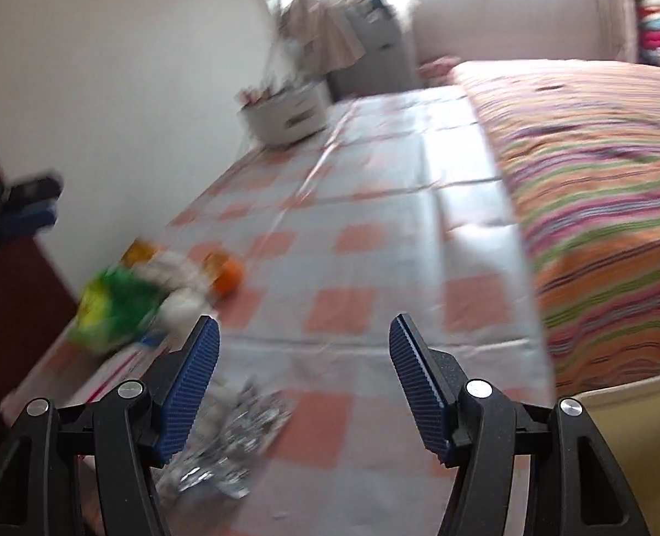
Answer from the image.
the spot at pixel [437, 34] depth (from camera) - 201 centimeters
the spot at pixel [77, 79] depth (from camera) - 52 centimeters
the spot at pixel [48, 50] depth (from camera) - 43 centimeters
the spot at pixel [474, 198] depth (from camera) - 37 centimeters
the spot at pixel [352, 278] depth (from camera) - 32 centimeters
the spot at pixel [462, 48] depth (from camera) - 202 centimeters
